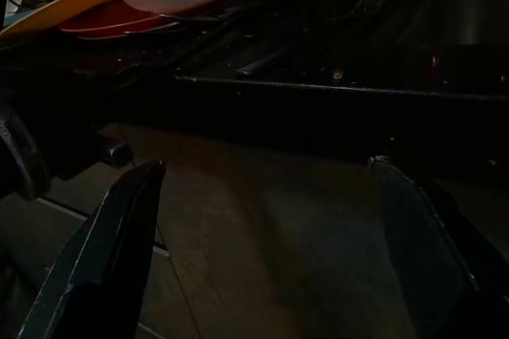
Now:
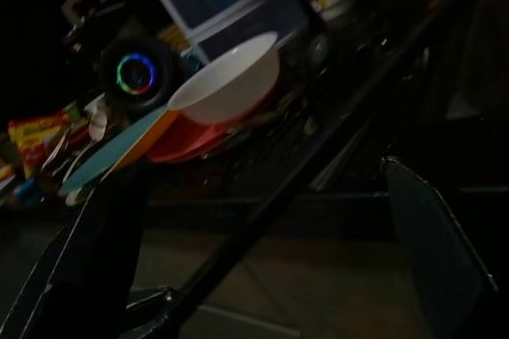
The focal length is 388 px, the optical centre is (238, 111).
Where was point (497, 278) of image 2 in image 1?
on the gripper
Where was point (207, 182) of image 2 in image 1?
[121, 60]
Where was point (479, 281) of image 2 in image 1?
on the gripper
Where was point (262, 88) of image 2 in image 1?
out of view
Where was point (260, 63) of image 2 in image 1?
out of view
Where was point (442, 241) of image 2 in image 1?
on the gripper
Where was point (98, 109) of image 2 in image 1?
out of view
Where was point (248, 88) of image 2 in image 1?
out of view
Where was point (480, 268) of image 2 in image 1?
on the gripper
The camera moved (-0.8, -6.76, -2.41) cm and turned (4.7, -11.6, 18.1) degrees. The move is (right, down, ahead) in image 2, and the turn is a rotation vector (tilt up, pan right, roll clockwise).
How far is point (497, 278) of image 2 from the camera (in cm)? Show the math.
In image 1: it moves with the camera, so can't triangulate
Depth ≈ 6.4 cm
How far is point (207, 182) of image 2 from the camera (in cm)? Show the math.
In image 1: (121, 60)
Lens distortion: small
Without the rotation = (121, 60) rotated by (-4.7, 11.6, -18.1) degrees = (197, 118)
Shift in y = 118 - 182 = -64 px
Pixels from centre = 118 - 111 = 7 px
Depth = (focal length * move down - pixels from centre * move ahead) / shift = (388 * (-6.76) - 7 * (-2.41)) / (-64) = (-2622.88 - (-16.87)) / (-64) = -2606.01 / (-64) = 40.7 cm
